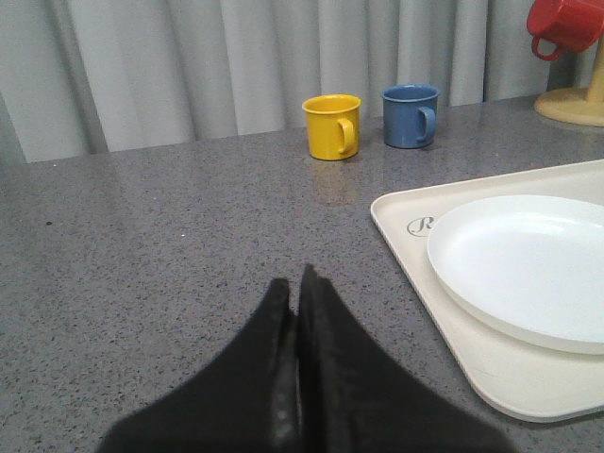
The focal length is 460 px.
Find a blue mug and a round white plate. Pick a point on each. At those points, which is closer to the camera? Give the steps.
Blue mug: at (410, 104), depth ≈ 58.5 cm
Round white plate: at (516, 259), depth ≈ 38.3 cm
Comparison: 38.3 < 58.5
Answer: round white plate
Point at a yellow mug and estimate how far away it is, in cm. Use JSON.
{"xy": [332, 113], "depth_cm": 57.1}
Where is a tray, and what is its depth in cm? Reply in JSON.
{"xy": [533, 382], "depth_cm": 28.0}
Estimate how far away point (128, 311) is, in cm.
37.2
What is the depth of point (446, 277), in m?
0.367
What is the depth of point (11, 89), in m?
0.645
